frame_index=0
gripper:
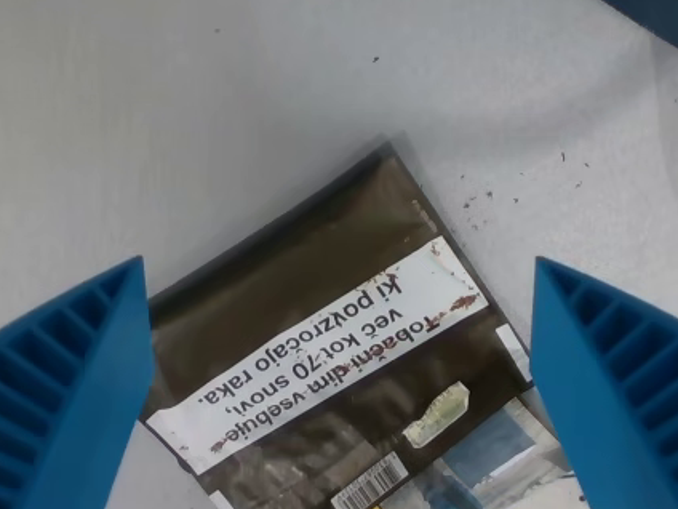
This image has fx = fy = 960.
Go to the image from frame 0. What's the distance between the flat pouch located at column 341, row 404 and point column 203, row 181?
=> 10.4 centimetres
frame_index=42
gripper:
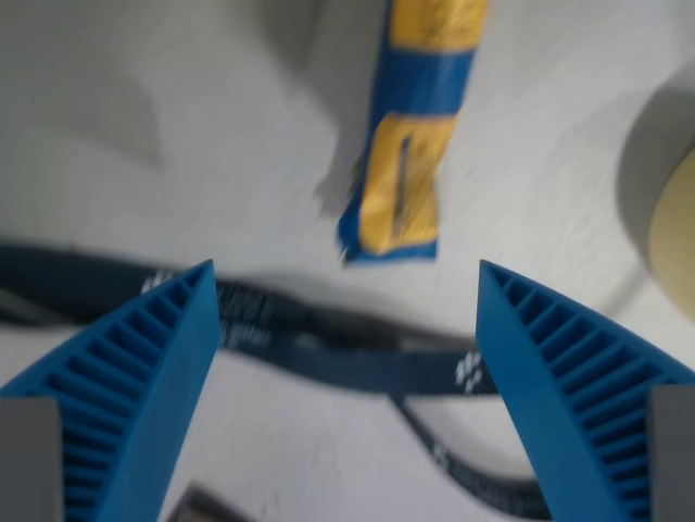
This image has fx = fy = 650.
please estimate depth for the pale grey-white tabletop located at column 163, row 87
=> 24.7 centimetres
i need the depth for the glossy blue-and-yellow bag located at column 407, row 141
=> 22.3 centimetres
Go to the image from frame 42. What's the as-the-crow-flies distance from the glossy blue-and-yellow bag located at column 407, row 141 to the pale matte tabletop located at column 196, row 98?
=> 8.5 centimetres
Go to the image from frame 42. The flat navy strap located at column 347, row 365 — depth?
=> 27.3 centimetres
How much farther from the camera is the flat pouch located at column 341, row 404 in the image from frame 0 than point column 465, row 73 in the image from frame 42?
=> 16.5 centimetres
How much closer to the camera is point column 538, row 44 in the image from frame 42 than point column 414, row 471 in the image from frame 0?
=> 13.6 centimetres
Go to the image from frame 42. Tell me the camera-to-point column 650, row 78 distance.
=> 25.0 centimetres
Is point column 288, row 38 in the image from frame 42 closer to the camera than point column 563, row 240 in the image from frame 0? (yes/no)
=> Yes
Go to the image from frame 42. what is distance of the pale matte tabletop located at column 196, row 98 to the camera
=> 24.9 centimetres
